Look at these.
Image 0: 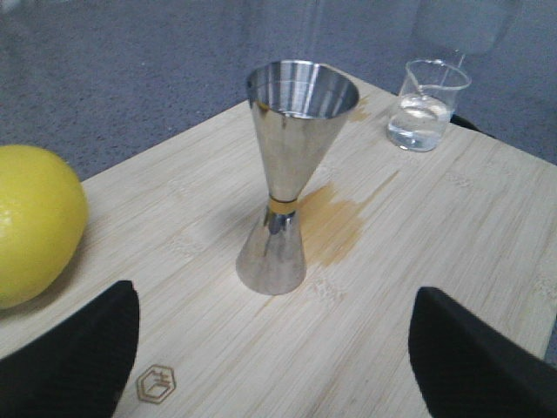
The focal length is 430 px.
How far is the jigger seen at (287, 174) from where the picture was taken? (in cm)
Approx. 19 cm.
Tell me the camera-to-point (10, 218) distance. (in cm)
Approx. 18 cm.
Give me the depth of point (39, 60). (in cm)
Approx. 43 cm.
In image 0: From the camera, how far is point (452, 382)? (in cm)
Approx. 9 cm.
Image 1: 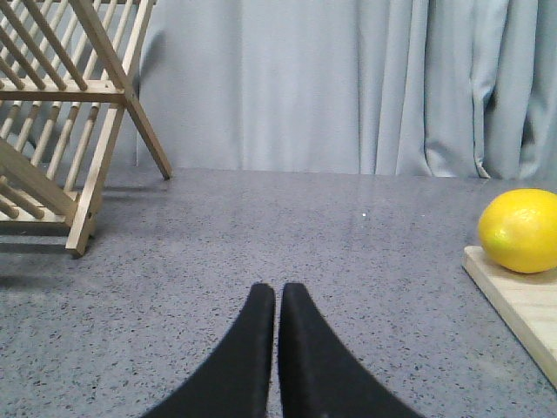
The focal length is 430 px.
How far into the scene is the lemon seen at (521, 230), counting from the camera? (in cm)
Approx. 32 cm.
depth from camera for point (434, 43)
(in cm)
Approx. 65 cm.
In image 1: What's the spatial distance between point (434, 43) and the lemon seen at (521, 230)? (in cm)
Approx. 42 cm.
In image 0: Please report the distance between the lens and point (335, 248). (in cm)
Approx. 27 cm.
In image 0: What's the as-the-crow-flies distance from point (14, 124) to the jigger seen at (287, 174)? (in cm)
Approx. 27 cm.
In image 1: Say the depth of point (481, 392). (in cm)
Approx. 24 cm.
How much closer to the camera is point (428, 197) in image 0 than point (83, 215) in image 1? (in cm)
9 cm.
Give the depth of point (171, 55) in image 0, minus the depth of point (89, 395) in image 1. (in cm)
24 cm.
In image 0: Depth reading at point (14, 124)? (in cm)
Approx. 35 cm.
